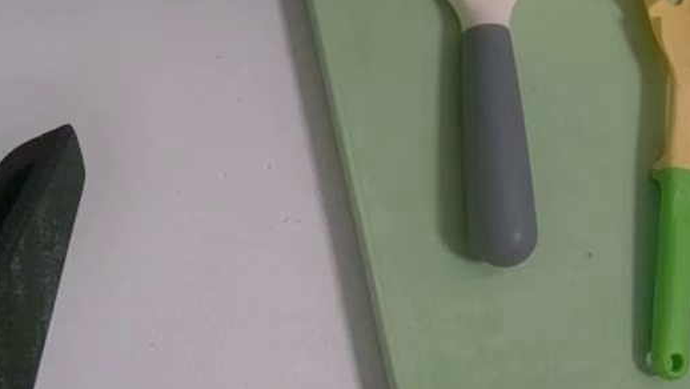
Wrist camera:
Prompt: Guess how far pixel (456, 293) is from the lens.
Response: 11.8 in.

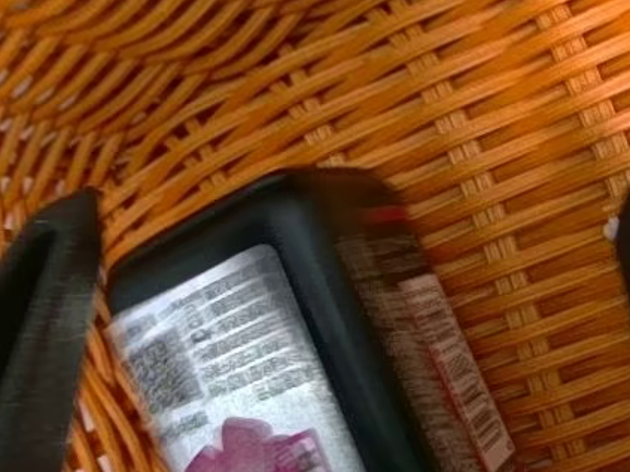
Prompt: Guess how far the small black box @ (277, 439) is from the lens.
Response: 5.3 in.

